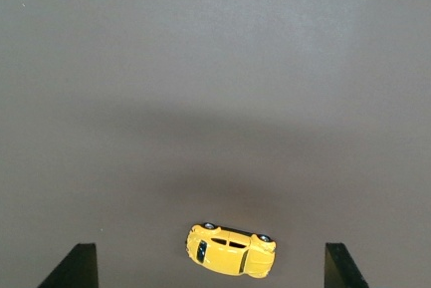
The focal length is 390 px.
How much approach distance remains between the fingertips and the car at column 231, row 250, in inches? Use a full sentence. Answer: Counting only the direction the gripper points, the car at column 231, row 250 is ahead of the jaw tips by 10.3 inches.
